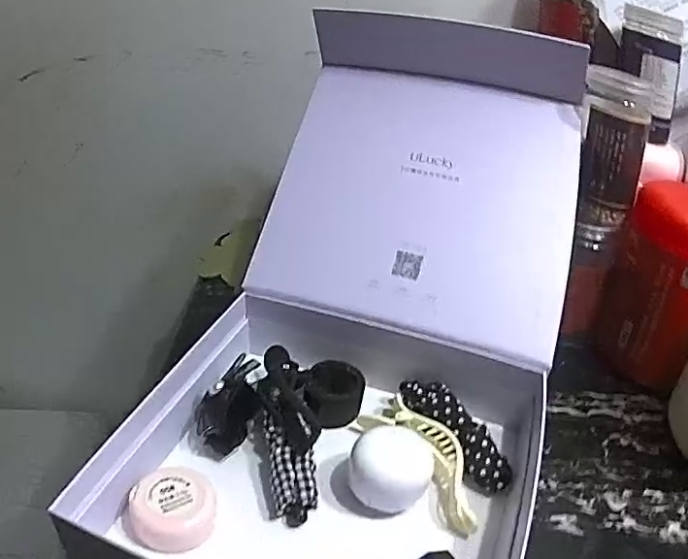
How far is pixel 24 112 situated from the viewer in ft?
1.956

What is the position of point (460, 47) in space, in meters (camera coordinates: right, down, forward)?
(0.103, -0.189, 0.457)

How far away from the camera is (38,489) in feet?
2.102

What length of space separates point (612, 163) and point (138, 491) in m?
0.421

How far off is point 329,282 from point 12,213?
1.546 feet

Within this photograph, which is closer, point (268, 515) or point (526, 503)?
point (526, 503)

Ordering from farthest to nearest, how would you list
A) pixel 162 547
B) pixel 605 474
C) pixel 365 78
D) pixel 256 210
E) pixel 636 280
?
1. pixel 256 210
2. pixel 365 78
3. pixel 636 280
4. pixel 605 474
5. pixel 162 547

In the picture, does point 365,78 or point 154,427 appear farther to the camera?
point 365,78

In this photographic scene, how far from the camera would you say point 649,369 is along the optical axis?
0.453 meters

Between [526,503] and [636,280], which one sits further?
[636,280]

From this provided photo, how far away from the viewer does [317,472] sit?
14.23 inches

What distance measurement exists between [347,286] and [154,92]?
33.2 centimetres

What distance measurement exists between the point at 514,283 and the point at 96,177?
478 millimetres

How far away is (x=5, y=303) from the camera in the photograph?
2.388 ft

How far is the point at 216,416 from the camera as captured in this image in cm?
35.6

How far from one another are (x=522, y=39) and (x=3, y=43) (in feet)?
1.735

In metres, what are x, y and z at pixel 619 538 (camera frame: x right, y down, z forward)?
(0.192, 0.154, 0.337)

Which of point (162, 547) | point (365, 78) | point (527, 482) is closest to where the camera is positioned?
point (162, 547)

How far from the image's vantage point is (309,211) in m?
0.449

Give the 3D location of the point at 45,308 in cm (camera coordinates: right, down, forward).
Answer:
(-39.9, 3.1, 73.0)

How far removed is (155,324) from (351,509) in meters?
0.480

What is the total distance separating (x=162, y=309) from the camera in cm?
72.8

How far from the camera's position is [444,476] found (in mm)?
356
